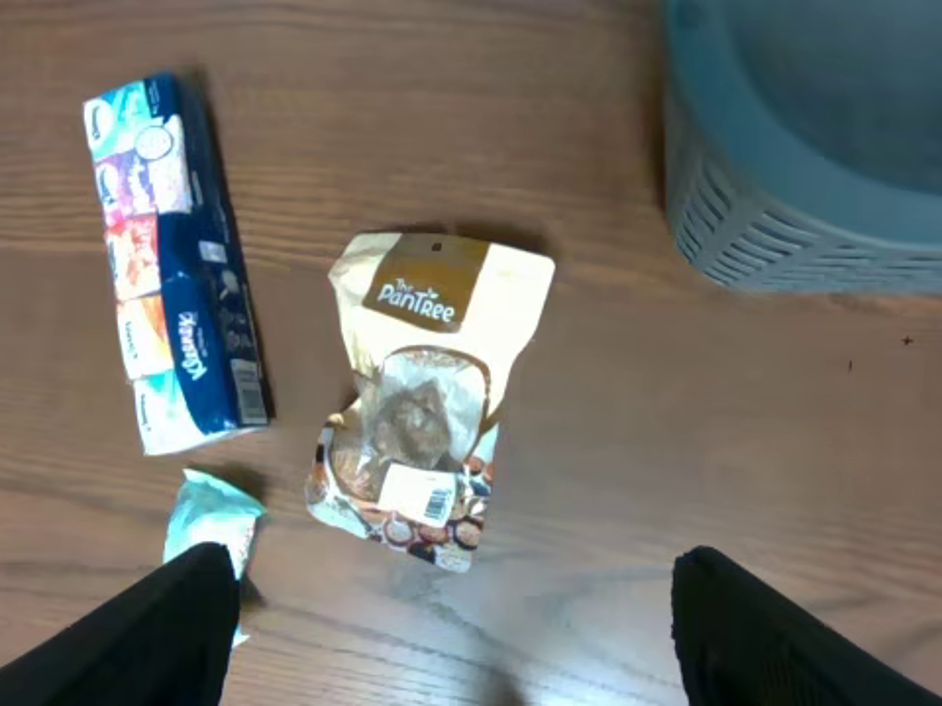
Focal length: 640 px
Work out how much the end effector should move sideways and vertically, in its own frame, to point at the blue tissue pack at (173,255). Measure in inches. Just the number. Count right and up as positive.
[-7.4, -2.3]
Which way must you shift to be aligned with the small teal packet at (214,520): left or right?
left
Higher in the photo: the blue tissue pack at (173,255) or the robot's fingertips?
the blue tissue pack at (173,255)
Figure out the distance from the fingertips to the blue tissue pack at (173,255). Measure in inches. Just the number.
15.6
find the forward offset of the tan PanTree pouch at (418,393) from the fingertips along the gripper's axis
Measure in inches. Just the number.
12.1
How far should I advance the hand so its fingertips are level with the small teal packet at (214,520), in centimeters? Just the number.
26.1
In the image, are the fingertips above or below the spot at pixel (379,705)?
above
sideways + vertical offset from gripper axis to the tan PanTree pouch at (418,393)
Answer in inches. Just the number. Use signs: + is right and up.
[-0.9, -5.6]
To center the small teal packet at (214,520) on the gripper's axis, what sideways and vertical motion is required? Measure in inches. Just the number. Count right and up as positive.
[-6.2, -8.5]
